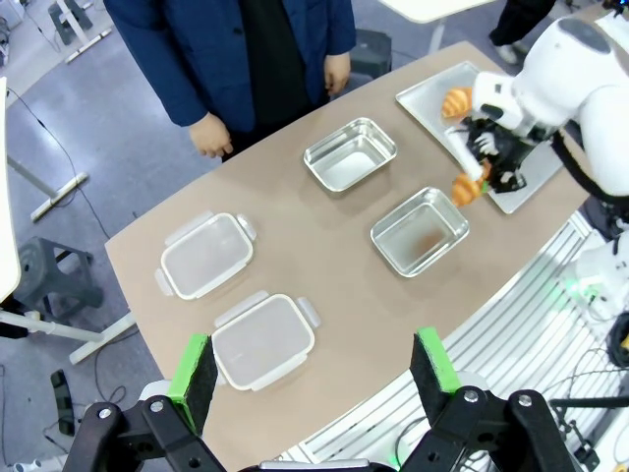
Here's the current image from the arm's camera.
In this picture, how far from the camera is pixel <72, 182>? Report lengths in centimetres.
180.5 centimetres
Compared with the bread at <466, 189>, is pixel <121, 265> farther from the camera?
Yes
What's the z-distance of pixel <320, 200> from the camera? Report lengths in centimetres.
76.2 centimetres
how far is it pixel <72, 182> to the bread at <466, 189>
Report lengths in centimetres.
215.2 centimetres
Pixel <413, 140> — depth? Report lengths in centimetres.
80.9 centimetres
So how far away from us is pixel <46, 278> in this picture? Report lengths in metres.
1.200 metres
